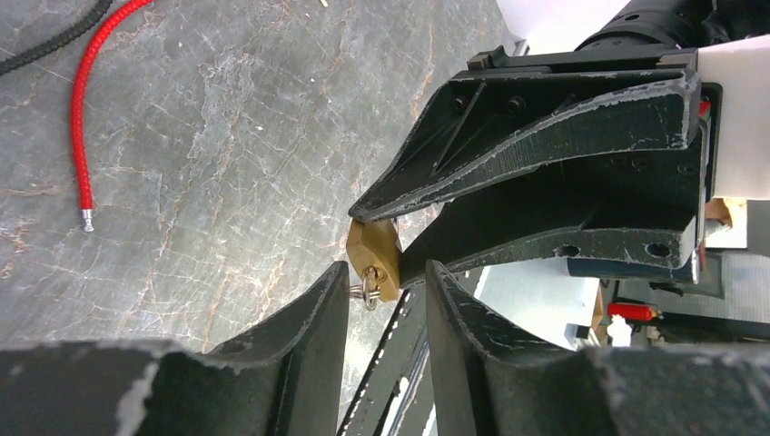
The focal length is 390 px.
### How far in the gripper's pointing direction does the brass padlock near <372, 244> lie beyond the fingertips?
About 14 millimeters along the axis.

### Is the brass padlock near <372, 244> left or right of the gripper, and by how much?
6 millimeters to the left or so.

